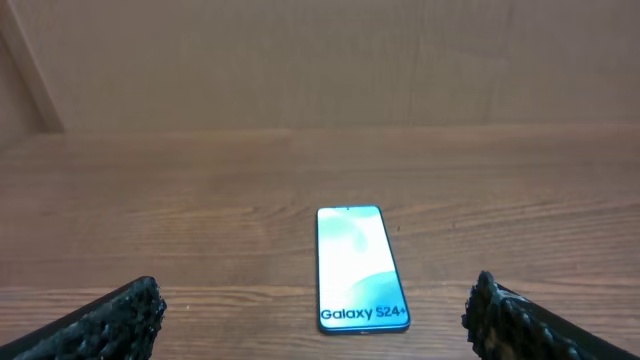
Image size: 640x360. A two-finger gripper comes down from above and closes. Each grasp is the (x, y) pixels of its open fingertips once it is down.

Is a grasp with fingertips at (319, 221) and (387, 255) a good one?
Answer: No

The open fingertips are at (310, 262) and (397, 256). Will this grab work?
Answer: Yes

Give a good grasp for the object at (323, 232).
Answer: [[308, 262], [399, 259]]

